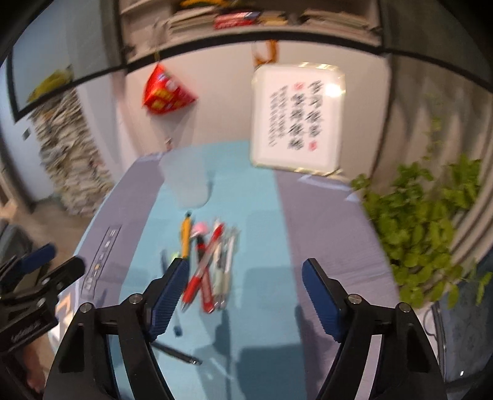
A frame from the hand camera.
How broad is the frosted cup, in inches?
about 2.9 in
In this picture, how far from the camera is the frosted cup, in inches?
about 11.0 in
